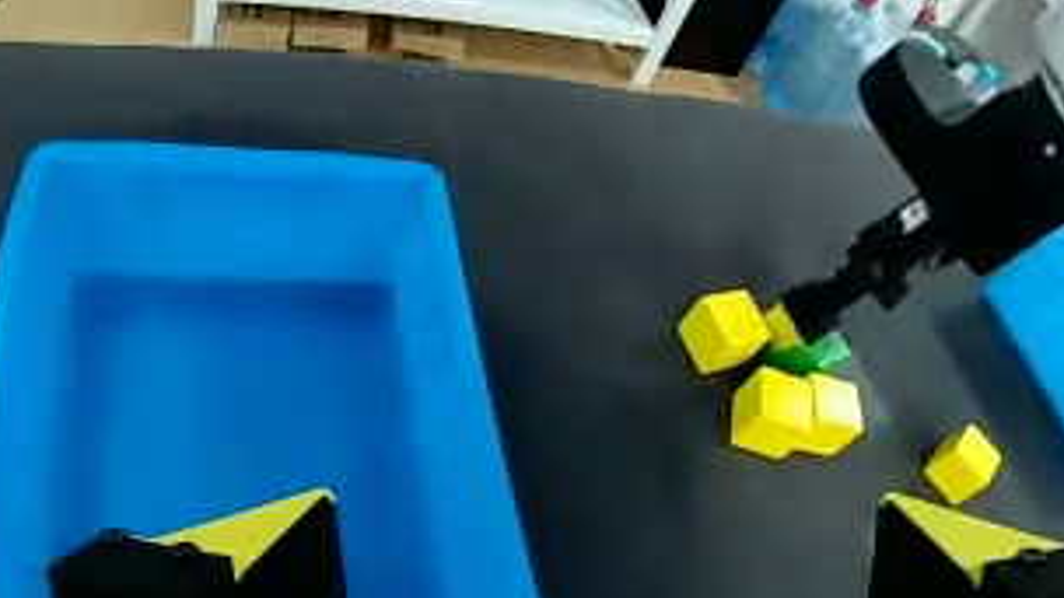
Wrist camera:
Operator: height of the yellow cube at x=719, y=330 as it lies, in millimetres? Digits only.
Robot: 29
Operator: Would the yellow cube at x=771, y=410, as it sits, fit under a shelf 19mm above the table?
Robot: No.
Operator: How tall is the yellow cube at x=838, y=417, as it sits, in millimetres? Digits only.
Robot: 28
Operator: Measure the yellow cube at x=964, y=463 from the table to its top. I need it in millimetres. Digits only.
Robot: 30
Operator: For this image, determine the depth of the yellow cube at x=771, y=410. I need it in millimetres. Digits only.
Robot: 338
